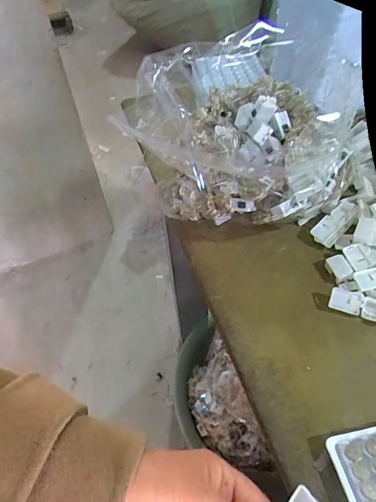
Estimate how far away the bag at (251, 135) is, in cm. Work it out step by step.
Opposite edges: (110, 118), (354, 116)
Actual size ≈ 25.9 cm
Size in pixels = sqrt((354 - 110)^2 + (118 - 116)^2) = 244 px
Focal length ≈ 380 px
Distance from the camera = focal length * actual size / size in pixels = 380 * 25.9 / 244 = 40.3 cm
